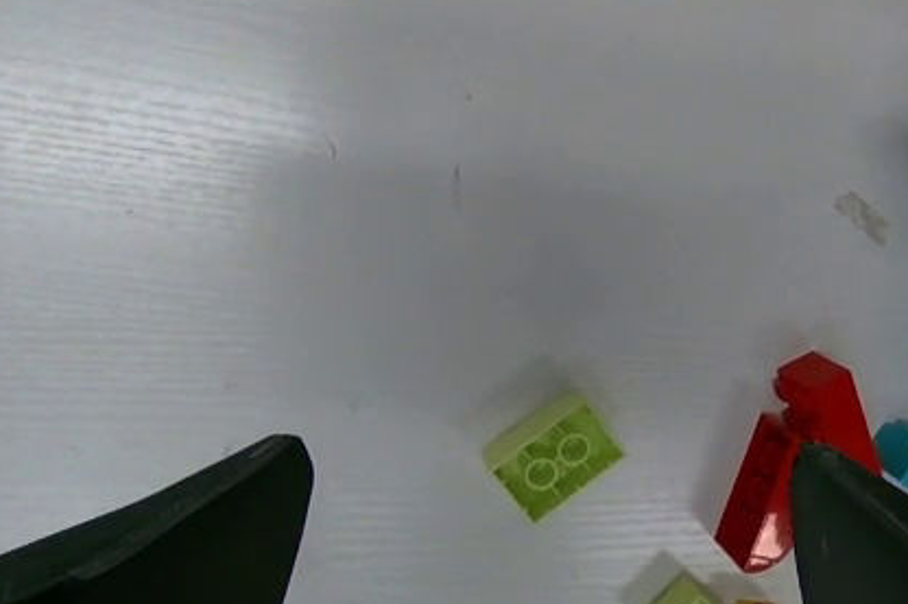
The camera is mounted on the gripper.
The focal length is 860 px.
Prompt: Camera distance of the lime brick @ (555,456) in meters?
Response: 0.340 m

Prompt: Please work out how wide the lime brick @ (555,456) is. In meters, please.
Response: 0.046 m

